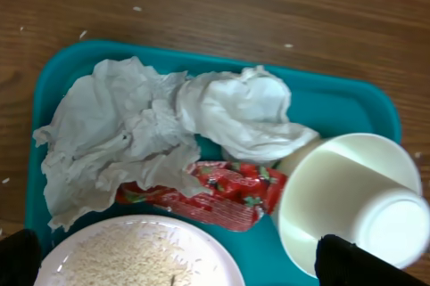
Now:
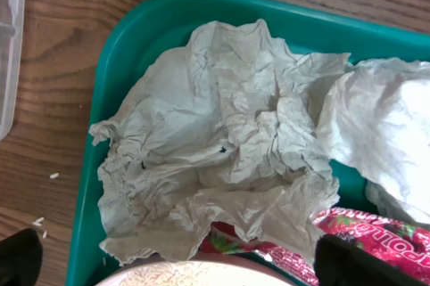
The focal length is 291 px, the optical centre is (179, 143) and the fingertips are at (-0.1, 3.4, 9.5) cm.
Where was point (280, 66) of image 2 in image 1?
[152, 82]
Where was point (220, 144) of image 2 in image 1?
[122, 133]
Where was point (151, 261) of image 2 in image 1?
[88, 224]
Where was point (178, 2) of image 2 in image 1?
[82, 49]
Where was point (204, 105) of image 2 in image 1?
[109, 112]
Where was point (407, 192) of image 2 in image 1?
[224, 140]
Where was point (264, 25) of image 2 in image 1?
[137, 59]
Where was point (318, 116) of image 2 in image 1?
[176, 107]
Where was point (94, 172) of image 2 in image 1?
[38, 169]
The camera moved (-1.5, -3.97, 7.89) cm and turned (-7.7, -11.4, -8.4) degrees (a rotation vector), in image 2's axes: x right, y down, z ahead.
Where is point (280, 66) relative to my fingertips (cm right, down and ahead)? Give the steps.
Same point in image 1: (152, 82)
Lens distortion: small
Corrected for the turn = (152, 82) rotated by (7.7, 11.4, 8.4) degrees = (223, 40)
Shift in x = 223 − 280 = -57 px
Pixels from centre = 223 − 179 = 44 px
Depth = (focal length × move right − pixels from centre × move ahead) ÷ shift = (291 × (-1.5) − 44 × 7.89) ÷ (-57) = (-436.5 − 347.16) ÷ (-57) = -783.66 ÷ (-57) = 13.7 cm
Right of the camera = (x − centre x) × depth ÷ focal length = (280 − 179) × 13.7 ÷ 291 = 4.8 cm
Down from the camera = (y − centre y) × depth ÷ focal length = (66 − 143) × 13.7 ÷ 291 = -3.6 cm
From the fingertips = (right, down, depth) − fingertips = (4.8, -3.6, 13.7) − (-0.1, 3.4, 9.5) = (4.9, -7.0, 4.2) cm
Is that point where the fingertips would close? no
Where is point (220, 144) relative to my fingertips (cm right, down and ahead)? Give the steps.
Same point in image 1: (122, 133)
Lens distortion: small
Corrected for the turn = (122, 133) rotated by (7.7, 11.4, 8.4) degrees = (185, 90)
Shift in y = 90 − 144 = -54 px
Pixels from centre = 90 − 143 = -53 px
Depth = (focal length × move down − pixels from centre × move ahead) ÷ shift = (291 × (-3.97) − (-53) × 7.89) ÷ (-54) = (-1155.27 − (-418.17)) ÷ (-54) = -737.1 ÷ (-54) = 13.7 cm
Right of the camera = (x − centre x) × depth ÷ focal length = (220 − 179) × 13.7 ÷ 291 = 1.9 cm
Down from the camera = (y − centre y) × depth ÷ focal length = (144 − 143) × 13.7 ÷ 291 = 0.0 cm
From the fingertips = (right, down, depth) − fingertips = (1.9, 0.0, 13.7) − (-0.1, 3.4, 9.5) = (2.0, -3.4, 4.2) cm
Is that point where the fingertips would close? no
